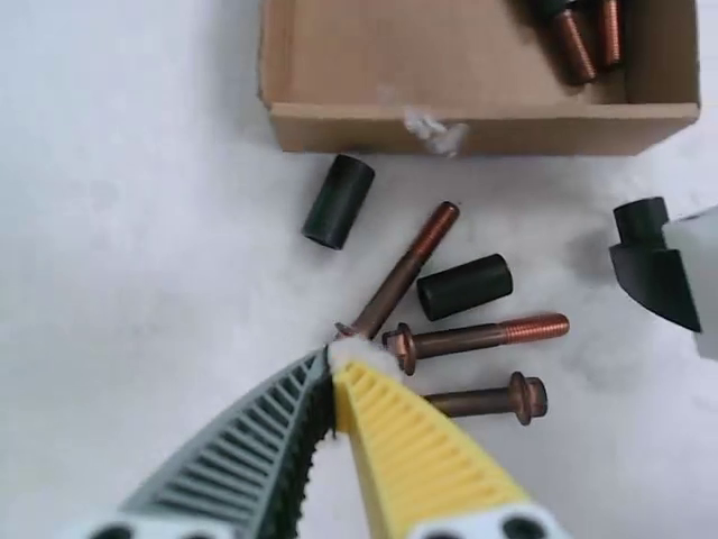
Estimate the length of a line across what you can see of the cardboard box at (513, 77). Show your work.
Physical size ≈ 16.0 cm
Edges: (260, 77), (698, 77)
Size in pixels = 698 - 260 = 438 px
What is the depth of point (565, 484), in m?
0.206
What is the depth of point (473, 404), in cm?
19.6
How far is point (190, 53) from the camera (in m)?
0.225
